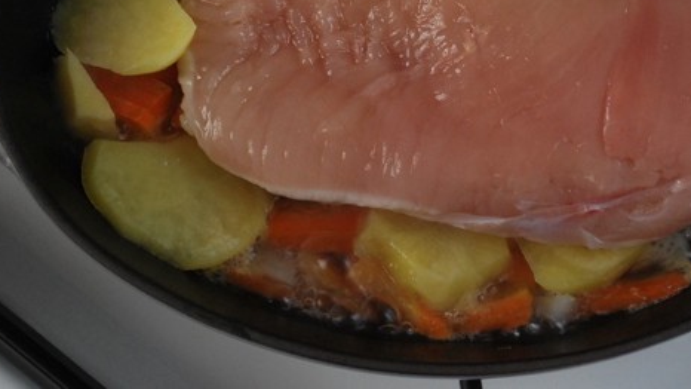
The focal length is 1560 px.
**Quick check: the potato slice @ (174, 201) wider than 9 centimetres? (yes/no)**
no

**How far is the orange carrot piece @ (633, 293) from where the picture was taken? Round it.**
50 centimetres

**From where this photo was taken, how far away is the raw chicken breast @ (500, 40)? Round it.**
46 centimetres

